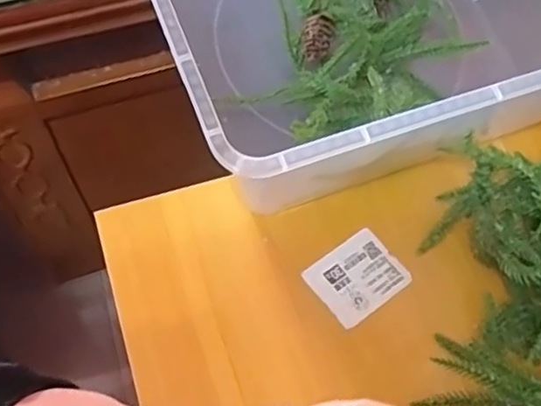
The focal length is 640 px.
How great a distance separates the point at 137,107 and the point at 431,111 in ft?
1.46

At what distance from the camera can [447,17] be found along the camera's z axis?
50.2cm

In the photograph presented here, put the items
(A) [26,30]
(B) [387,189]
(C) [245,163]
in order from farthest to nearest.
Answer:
1. (A) [26,30]
2. (B) [387,189]
3. (C) [245,163]

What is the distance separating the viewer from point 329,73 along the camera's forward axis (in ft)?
1.45

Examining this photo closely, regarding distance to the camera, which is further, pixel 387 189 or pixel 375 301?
pixel 387 189

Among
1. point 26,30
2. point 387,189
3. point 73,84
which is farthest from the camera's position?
point 73,84

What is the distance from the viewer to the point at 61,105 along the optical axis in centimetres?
65.3

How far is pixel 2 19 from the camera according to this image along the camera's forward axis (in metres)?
0.52

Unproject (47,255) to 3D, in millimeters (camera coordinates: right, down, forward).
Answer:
(-301, 70, 881)

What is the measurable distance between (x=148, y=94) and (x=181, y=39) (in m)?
0.37

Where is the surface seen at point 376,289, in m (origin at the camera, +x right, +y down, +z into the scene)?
(0.069, 0.056, 0.418)

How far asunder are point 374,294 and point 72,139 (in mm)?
432

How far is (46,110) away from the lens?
2.135ft

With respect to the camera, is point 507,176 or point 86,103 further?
point 86,103

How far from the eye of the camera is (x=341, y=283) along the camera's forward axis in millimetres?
419

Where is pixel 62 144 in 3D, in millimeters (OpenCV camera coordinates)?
(-228, -64, 715)

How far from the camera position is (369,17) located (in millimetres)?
485

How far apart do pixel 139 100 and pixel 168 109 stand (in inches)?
1.42

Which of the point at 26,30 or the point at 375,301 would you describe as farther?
the point at 26,30

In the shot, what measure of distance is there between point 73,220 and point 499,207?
572 millimetres

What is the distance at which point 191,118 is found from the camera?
73.7cm

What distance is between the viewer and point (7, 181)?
2.359 feet

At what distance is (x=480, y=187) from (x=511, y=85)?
106 mm
